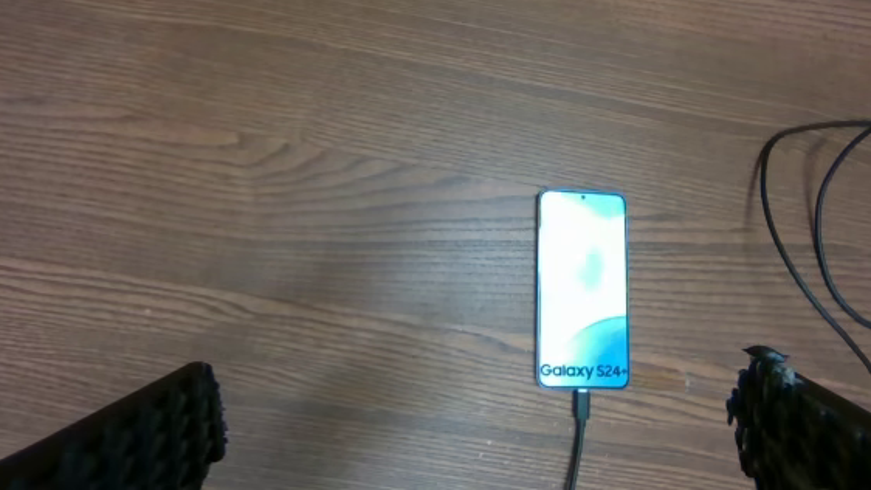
For this image, determine the depth of the phone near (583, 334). Answer in a sentence. The distance between the lens and the phone is 39.8 cm.
which way to nudge the arm for the phone, left or right
Answer in a sentence. With respect to the fingers, the phone is located on the right.
